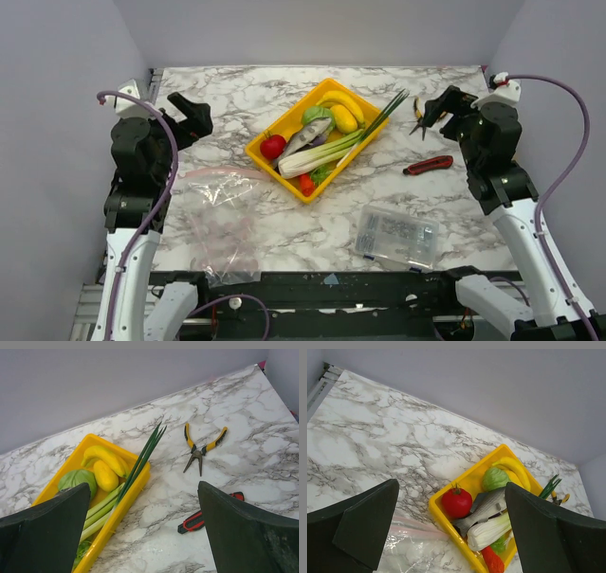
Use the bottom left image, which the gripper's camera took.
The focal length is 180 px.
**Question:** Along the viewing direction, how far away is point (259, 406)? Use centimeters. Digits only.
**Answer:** 48.9

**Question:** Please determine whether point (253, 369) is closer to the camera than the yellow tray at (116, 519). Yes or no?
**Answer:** No

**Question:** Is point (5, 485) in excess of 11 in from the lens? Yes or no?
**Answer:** Yes

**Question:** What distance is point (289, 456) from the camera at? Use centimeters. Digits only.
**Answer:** 41.0

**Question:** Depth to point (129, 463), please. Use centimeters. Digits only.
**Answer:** 49.0

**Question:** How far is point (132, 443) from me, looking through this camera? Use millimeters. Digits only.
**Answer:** 571

